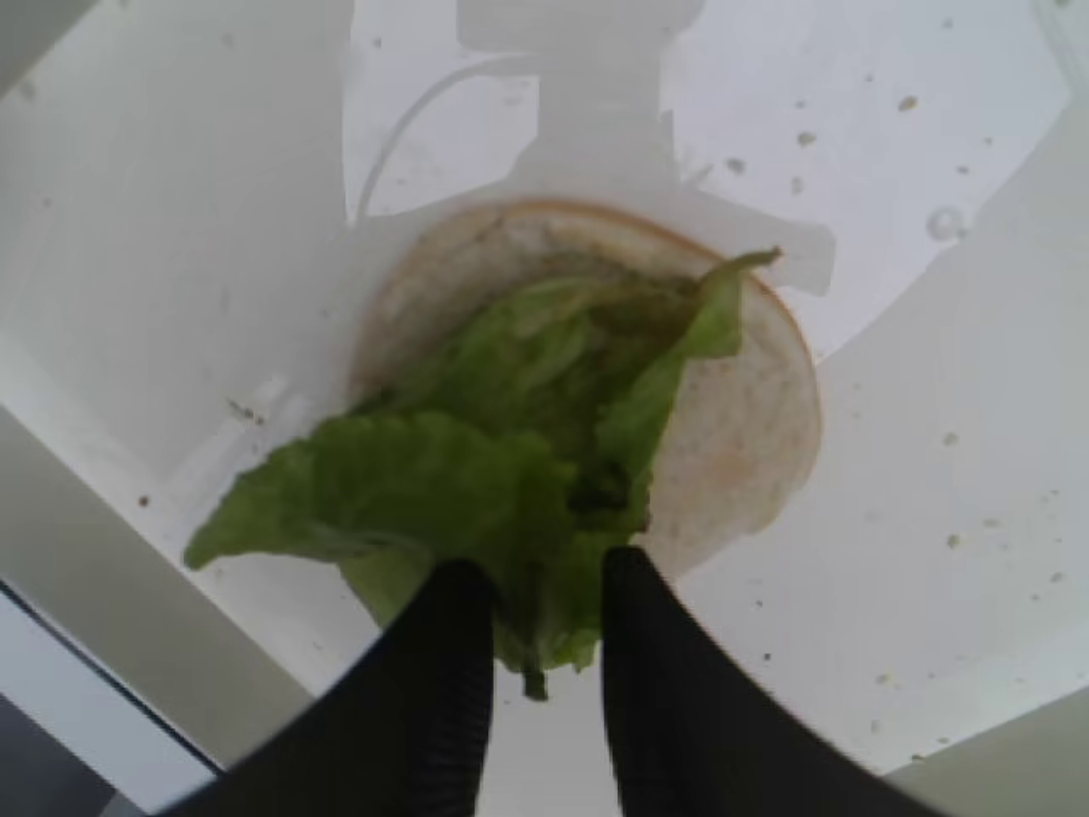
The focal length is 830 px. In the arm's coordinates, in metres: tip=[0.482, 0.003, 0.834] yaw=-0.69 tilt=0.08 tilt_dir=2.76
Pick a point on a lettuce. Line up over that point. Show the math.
Lettuce: pixel (496, 462)
Spot straight below the gripper: (567, 434)
Gap right in the picture ≈ -0.008 m
Gap up in the picture ≈ 0.023 m (measured in the arm's xy plane; from this camera angle, the point appears below the landing spot)
Picture right, in the arm's axes = (cos(yaw), sin(yaw)) = (cos(-0.69), sin(-0.69)) = (0.771, -0.637)
Picture up, in the arm's axes = (-sin(yaw), cos(yaw)) = (0.637, 0.771)
Move = gap right × picture right + gap up × picture up = -0.008 × (0.771, -0.637) + 0.023 × (0.637, 0.771) = (0.008, 0.023) m
Target = tip + move = (0.482, 0.003) + (0.008, 0.023) = (0.490, 0.026) m
Distance to move = √(0.008² + 0.023²) = 0.024 m
Already lined up (within 0.02 m)? 0.024 ≥ 0.02, so no
